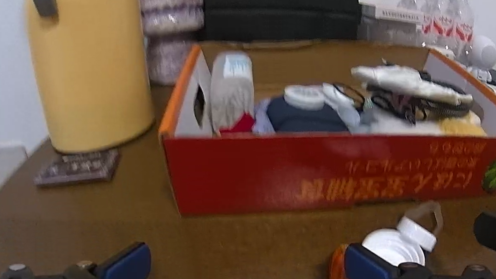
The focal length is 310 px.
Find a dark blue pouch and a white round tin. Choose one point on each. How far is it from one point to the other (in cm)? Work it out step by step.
Dark blue pouch: pixel (303, 117), depth ≈ 26.7 cm
White round tin: pixel (305, 97), depth ≈ 28.9 cm
Offset across the image ≈ 2.6 cm
Depth offset = 28.9 - 26.7 = 2.2 cm
Straight-line distance = √(offset across the image² + depth offset²) = √(2.6² + 2.2²) = 3.4 cm
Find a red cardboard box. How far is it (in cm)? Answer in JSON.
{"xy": [332, 176], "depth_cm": 20.5}
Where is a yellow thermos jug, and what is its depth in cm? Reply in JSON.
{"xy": [86, 38], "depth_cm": 25.6}
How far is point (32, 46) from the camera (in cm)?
25.3
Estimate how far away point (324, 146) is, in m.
0.19
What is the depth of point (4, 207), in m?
0.23
